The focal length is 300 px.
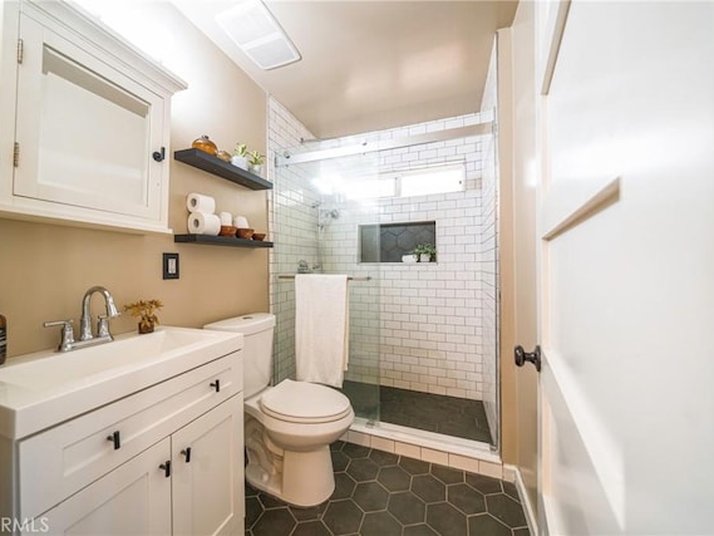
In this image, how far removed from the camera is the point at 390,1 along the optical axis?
4.96 feet

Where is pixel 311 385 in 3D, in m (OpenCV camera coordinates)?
(-0.27, 0.68, 1.75)

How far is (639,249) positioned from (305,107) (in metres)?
2.53

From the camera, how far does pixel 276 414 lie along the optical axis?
4.74 feet

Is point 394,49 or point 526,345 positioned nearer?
point 526,345

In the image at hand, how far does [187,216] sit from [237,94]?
3.04 ft

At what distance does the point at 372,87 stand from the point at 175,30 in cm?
123

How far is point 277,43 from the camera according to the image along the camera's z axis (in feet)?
5.65

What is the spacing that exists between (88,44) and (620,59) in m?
1.49

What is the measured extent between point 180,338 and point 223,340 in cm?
26

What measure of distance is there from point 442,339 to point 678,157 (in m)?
2.60

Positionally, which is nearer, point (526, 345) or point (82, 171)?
point (82, 171)

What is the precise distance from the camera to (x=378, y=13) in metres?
1.57

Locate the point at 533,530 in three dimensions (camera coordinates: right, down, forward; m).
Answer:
(0.74, 1.10, 1.31)

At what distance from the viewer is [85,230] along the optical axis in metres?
1.11

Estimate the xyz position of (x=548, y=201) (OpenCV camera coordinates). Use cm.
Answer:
(41, -14, 68)

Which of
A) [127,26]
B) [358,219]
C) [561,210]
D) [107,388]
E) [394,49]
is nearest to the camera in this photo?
[561,210]

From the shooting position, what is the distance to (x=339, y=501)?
152 cm

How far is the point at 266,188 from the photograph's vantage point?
1988 millimetres

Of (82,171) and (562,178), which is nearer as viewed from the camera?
(562,178)

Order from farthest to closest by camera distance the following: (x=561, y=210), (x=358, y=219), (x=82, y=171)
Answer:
(x=358, y=219) > (x=82, y=171) > (x=561, y=210)

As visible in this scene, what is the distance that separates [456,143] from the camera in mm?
2670

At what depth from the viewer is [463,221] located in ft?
8.65
